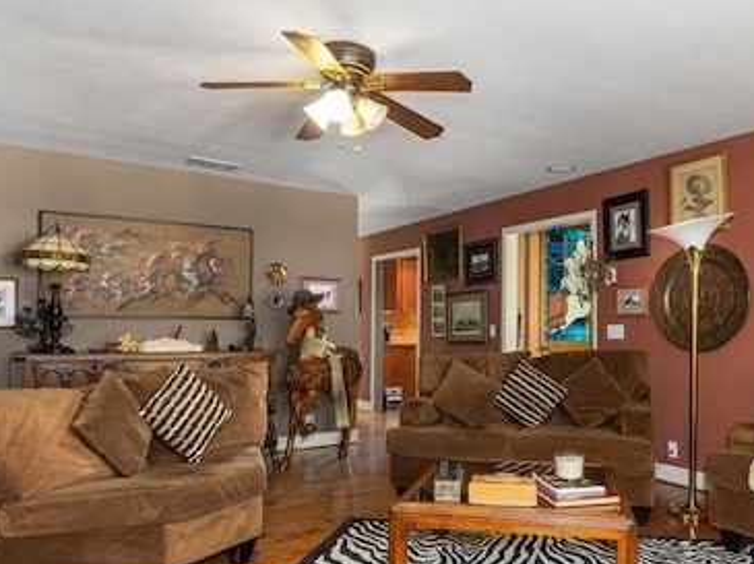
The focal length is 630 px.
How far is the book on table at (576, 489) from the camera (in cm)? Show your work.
Opposite edges: (536, 490), (618, 496)
True span ~ 30.3 cm
Span in the image = sqrt((618 - 536)**2 + (496 - 490)**2) = 82 px
Distance from the camera = focal length * true span / span in the image = 630 * 30.3 / 82 = 232.8 cm
